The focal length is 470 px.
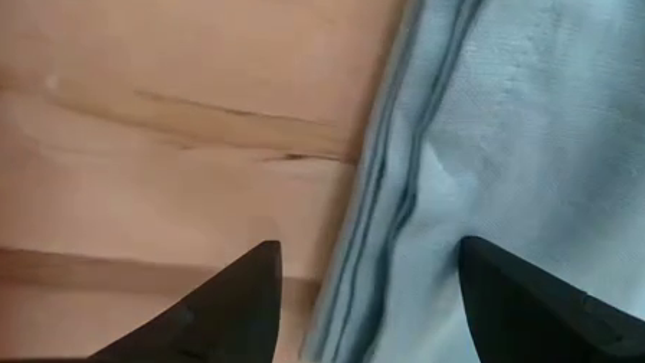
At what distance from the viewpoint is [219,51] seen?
86 mm

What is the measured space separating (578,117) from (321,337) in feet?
0.25

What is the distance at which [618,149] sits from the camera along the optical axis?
104 mm

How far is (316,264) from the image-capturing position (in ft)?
0.37

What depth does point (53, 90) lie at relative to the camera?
0.268 ft

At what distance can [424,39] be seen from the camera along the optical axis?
83mm

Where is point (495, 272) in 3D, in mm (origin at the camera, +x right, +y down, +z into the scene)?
(32, 17, 85)

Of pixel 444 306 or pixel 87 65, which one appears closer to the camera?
pixel 87 65

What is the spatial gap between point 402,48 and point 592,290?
8.8 centimetres

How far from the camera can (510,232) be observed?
111 millimetres

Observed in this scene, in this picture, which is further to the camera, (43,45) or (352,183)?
(352,183)

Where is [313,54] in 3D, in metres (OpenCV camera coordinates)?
(-0.002, -0.024, 0.088)

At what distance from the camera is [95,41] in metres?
0.08

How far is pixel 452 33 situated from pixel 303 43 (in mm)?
27

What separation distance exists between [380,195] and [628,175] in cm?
6.0

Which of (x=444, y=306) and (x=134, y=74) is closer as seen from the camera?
(x=134, y=74)

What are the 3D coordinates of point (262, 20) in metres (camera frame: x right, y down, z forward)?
(-0.011, -0.029, 0.085)

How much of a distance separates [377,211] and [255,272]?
2.9 centimetres

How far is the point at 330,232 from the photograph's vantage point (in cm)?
10.8

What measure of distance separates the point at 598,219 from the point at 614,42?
4.4 cm

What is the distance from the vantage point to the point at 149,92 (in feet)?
0.28
